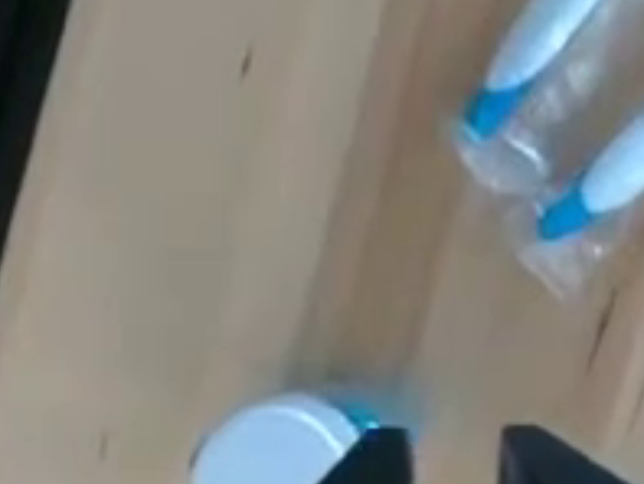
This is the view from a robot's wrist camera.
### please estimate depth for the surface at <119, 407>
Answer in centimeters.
Approximately 24.1 centimeters.

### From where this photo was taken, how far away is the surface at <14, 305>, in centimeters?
24.4 centimeters.

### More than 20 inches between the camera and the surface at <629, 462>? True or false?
false

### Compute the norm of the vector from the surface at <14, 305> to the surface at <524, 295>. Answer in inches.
I get 4.5 inches.

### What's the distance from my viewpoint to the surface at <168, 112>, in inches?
Roughly 9.3 inches from the viewpoint.

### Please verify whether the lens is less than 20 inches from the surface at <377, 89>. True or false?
true

